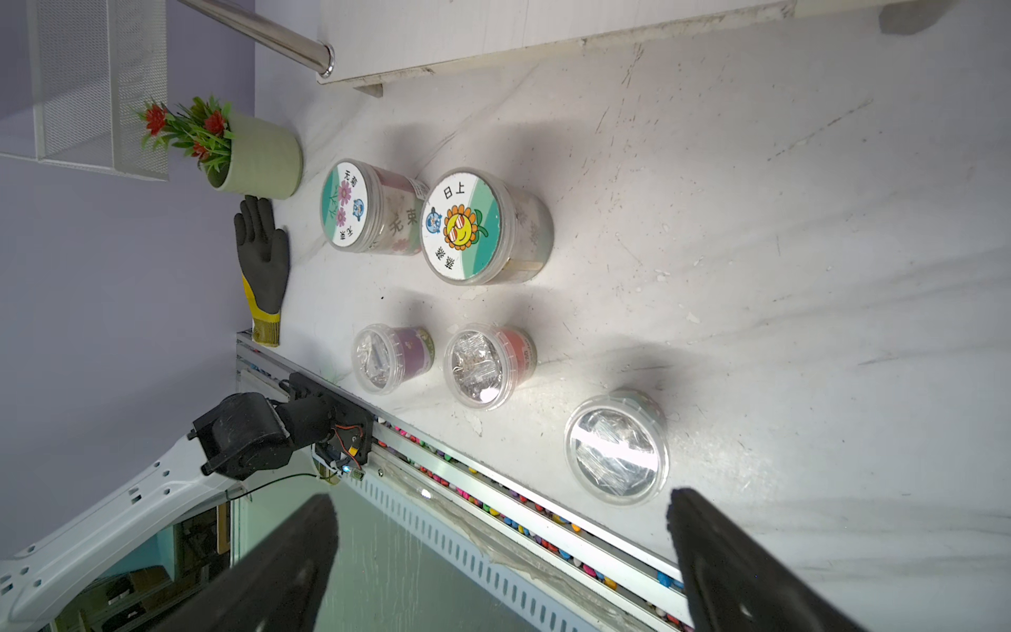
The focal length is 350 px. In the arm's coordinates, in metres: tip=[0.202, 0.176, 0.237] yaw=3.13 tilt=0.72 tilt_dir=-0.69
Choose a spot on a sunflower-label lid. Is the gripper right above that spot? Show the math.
Sunflower-label lid: at (461, 227)
Where the gripper would land: (659, 369)
Error right in the image ≈ -0.125 m
Error up in the image ≈ 0.102 m
Image right, in the arm's axes = (cos(yaw), sin(yaw)) = (cos(3.13), sin(3.13)) = (-1.000, 0.012)
Image up, in the arm's axes = (-sin(yaw), cos(yaw)) = (-0.012, -1.000)
Move = error right × image right + error up × image up = -0.125 × (-1.000, 0.012) + 0.102 × (-0.012, -1.000) = (0.124, -0.103) m
New position = tip + move = (0.202, 0.176) + (0.124, -0.103) = (0.326, 0.073) m
Distance to move = √(0.124² + (-0.103)²) = 0.161 m
Lined up (within 0.02 m)? 0.161 ≥ 0.02, so no
